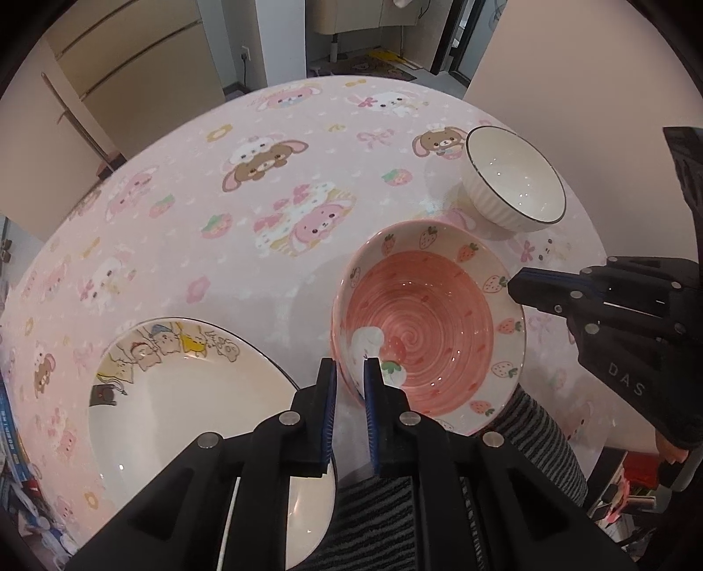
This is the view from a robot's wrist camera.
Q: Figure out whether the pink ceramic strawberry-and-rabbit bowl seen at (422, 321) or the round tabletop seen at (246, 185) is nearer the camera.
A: The pink ceramic strawberry-and-rabbit bowl
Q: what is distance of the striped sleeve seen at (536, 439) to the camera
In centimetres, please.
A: 15.3 cm
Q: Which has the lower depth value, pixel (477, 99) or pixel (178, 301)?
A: Pixel (178, 301)
